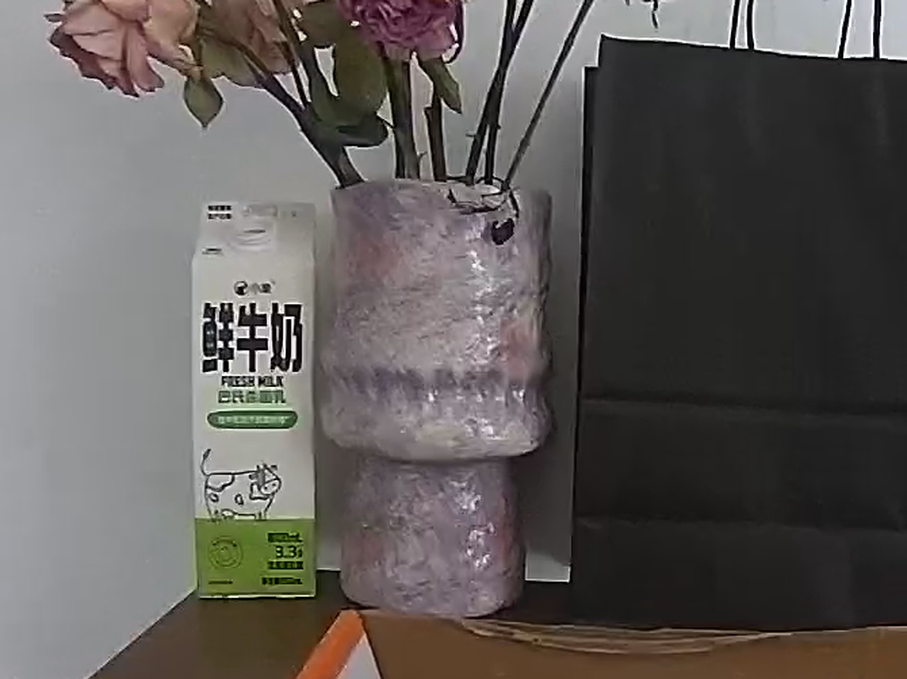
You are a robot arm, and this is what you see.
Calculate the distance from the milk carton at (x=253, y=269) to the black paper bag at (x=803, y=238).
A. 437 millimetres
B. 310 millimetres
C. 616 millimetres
B
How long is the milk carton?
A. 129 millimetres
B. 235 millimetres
B
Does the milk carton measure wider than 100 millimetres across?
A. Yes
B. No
B
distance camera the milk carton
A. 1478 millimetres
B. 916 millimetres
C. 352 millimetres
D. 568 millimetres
D
